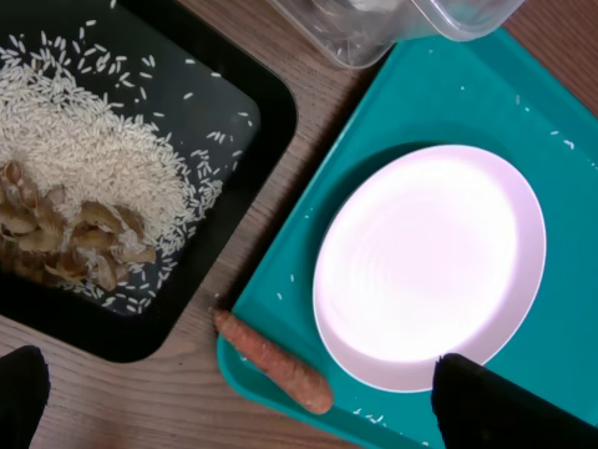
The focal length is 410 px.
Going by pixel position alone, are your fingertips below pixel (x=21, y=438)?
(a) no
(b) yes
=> a
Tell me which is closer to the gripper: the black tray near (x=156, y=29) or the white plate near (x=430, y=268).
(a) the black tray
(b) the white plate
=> a
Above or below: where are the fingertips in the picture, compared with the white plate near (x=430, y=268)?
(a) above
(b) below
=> b
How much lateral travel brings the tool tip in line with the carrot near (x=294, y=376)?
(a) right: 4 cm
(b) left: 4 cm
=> a
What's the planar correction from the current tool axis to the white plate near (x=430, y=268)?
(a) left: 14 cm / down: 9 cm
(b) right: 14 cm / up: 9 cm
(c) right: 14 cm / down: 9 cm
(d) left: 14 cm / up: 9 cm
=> c
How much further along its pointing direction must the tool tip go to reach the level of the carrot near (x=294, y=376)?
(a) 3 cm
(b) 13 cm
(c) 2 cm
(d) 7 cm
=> b
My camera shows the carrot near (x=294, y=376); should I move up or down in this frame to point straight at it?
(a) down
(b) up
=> a
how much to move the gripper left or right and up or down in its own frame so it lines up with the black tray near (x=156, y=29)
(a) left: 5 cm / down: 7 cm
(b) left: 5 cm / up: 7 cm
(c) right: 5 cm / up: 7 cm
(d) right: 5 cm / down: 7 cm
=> b
